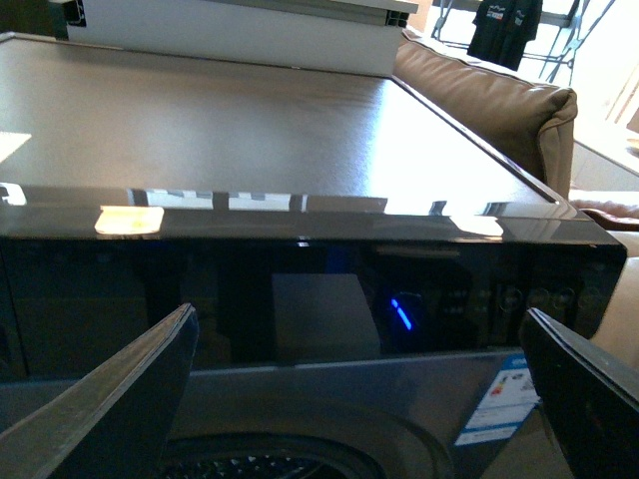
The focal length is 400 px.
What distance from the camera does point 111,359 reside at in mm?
77

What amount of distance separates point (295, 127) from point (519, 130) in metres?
0.397

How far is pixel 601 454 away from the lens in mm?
75

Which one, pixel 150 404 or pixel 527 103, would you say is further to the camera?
pixel 527 103

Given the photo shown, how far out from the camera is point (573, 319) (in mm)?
285

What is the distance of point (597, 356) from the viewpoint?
0.079m

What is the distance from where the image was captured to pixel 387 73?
69.7 cm

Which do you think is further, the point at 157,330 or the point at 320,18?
the point at 320,18

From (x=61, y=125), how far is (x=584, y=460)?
0.369 metres

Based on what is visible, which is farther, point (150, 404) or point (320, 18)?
point (320, 18)

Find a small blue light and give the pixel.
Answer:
(400, 312)

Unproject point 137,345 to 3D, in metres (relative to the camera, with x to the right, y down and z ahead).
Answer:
(-0.037, 0.021, 0.081)

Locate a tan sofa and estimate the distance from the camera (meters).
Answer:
(489, 99), 0.667 meters

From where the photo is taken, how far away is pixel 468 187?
327mm

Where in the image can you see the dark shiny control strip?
[300, 298]

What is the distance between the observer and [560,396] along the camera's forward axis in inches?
3.34

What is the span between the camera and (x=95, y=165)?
0.260m

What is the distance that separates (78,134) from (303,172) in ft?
0.565

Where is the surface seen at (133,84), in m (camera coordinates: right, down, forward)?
(-0.210, -0.182, 0.447)
